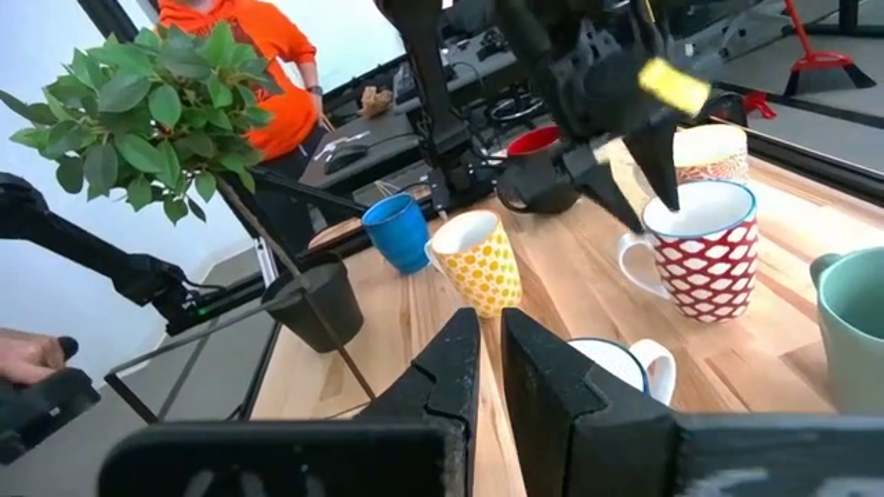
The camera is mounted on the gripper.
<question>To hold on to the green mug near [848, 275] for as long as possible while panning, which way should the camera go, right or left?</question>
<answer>right</answer>
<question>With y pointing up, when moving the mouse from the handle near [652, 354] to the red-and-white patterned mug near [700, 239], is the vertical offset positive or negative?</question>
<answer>positive</answer>
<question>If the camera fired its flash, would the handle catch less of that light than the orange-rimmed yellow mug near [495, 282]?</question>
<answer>no</answer>
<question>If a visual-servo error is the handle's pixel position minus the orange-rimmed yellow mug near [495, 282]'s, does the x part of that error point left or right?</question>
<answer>right</answer>
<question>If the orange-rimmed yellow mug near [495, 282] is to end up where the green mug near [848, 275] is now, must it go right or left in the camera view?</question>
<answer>right</answer>
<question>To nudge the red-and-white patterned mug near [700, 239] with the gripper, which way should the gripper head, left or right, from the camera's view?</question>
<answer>right</answer>
